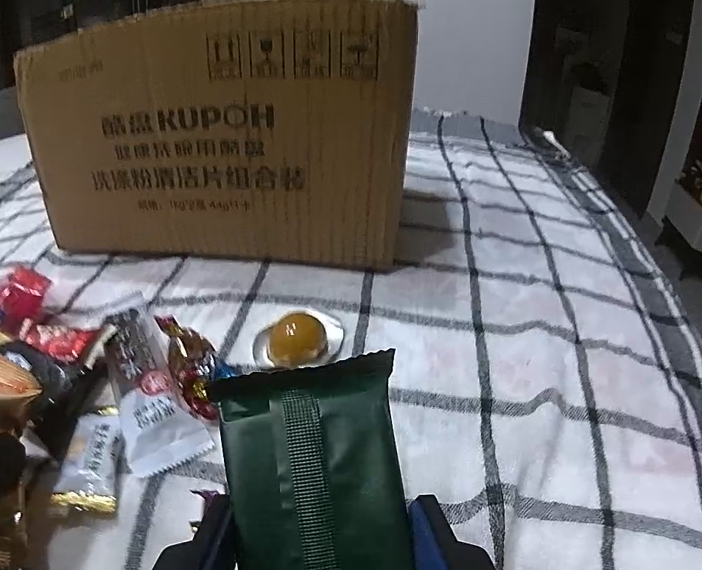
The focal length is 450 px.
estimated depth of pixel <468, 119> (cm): 62.0
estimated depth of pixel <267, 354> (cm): 19.9
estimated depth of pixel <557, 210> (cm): 37.0
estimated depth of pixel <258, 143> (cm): 22.3
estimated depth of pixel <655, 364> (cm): 21.2
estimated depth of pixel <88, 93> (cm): 21.1
